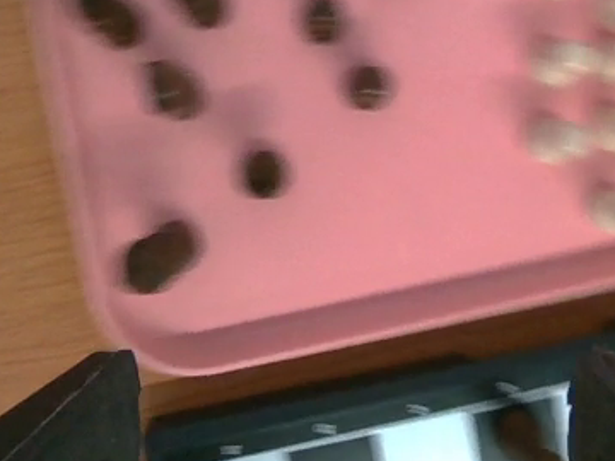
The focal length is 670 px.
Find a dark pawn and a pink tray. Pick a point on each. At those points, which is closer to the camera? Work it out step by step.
Dark pawn: at (161, 255), depth: about 18.5 cm
Pink tray: at (419, 221), depth: about 23.9 cm
Comparison: 18.5 < 23.9
Closer: dark pawn
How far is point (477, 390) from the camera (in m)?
0.226
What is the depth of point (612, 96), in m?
0.244
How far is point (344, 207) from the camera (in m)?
0.237
